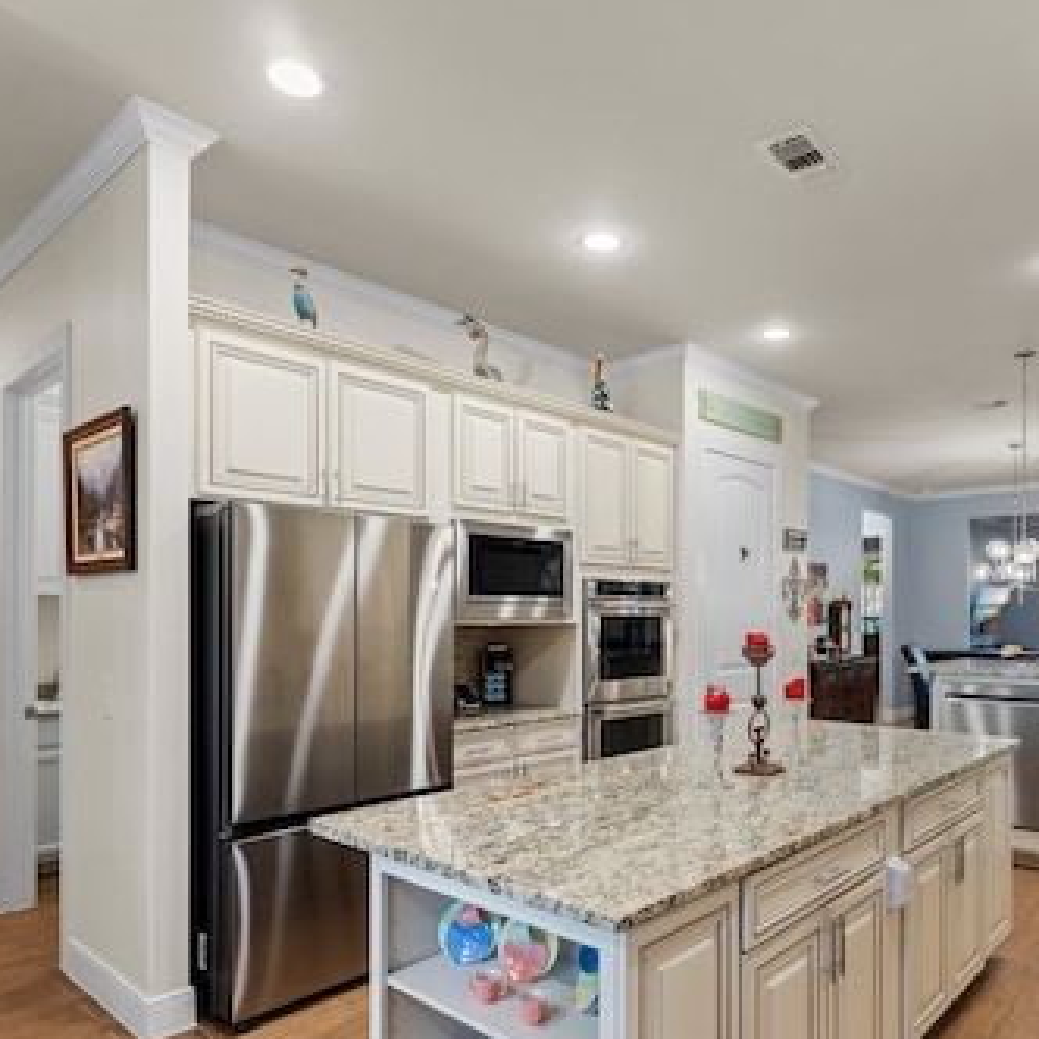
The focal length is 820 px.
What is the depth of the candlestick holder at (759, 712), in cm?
241.4
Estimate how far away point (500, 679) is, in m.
4.199
